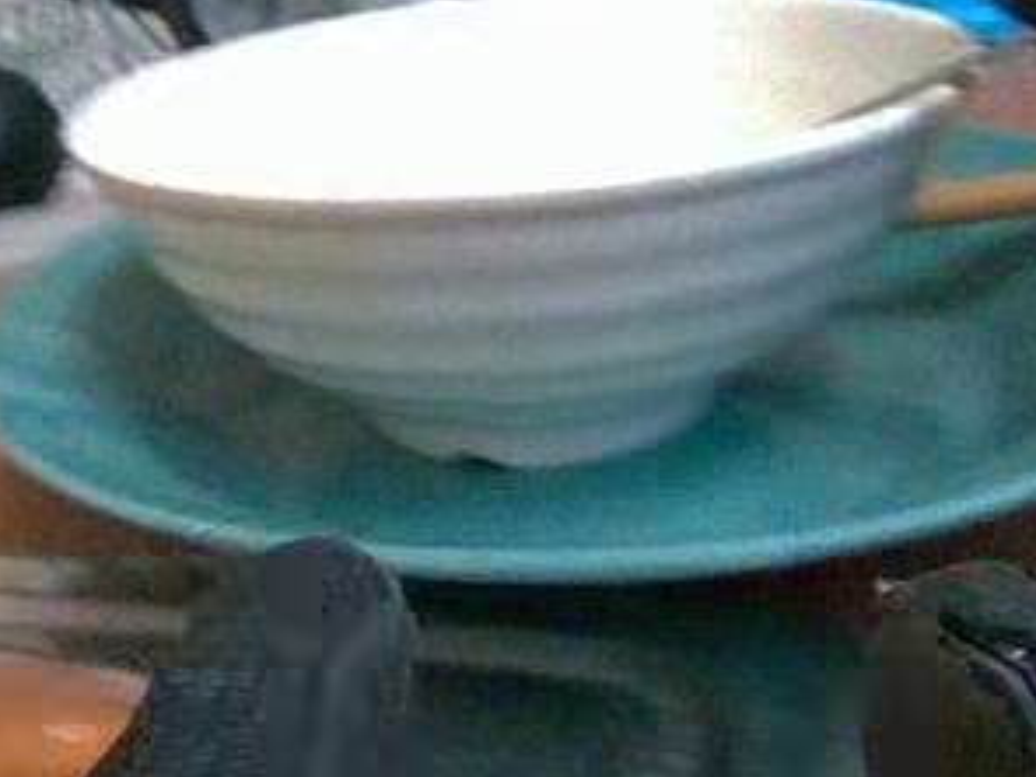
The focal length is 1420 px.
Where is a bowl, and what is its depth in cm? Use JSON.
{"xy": [509, 222], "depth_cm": 19.1}
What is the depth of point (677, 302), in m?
0.210
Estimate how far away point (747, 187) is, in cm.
19.5
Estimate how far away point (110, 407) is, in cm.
25.9
